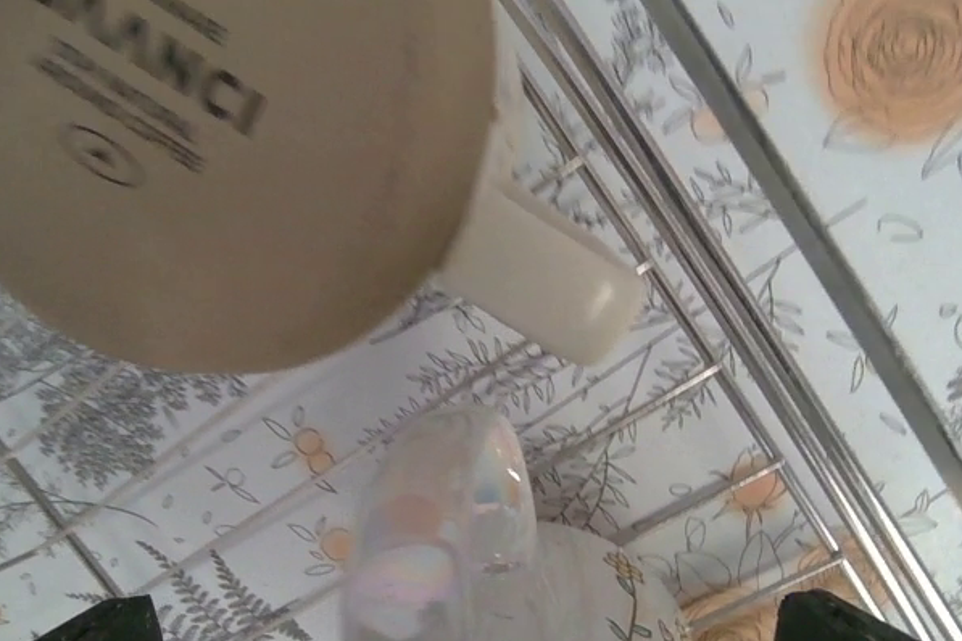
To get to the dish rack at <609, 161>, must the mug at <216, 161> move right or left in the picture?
Right
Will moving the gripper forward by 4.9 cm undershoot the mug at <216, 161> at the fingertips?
No
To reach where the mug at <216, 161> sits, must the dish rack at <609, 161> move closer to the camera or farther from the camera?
Closer
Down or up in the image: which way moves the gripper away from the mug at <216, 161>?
Down
